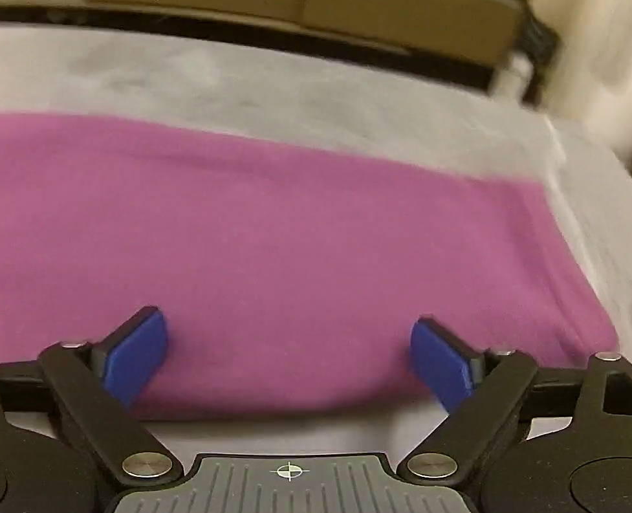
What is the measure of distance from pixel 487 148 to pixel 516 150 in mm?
24

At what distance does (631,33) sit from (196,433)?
1.545m

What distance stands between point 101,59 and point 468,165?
9.16 inches

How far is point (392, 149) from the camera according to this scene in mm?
254

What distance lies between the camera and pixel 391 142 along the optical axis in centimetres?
25.7

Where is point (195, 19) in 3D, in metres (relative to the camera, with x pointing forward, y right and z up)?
(1.074, -0.304, 0.596)

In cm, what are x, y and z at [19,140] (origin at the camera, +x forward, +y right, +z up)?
(18.6, -13.8, 5.2)

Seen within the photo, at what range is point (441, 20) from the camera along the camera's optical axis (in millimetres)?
1081

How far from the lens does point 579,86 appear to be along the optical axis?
1303mm

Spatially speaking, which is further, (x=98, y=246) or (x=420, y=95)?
(x=420, y=95)

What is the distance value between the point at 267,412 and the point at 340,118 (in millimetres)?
186

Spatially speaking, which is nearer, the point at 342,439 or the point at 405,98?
the point at 342,439

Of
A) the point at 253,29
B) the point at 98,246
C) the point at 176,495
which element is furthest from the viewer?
the point at 253,29

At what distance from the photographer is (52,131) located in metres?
0.194

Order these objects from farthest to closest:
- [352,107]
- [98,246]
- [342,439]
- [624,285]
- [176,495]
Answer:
[352,107], [624,285], [98,246], [342,439], [176,495]

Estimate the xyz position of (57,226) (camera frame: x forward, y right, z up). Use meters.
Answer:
(0.165, -0.099, 0.010)

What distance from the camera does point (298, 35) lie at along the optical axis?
1.138m

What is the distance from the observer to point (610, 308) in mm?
201

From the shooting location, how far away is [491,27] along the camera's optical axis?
1095 millimetres

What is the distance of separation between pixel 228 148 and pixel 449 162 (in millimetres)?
124

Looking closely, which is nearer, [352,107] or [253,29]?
[352,107]

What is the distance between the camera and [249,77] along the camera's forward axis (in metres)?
0.275

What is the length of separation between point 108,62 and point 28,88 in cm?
5.4
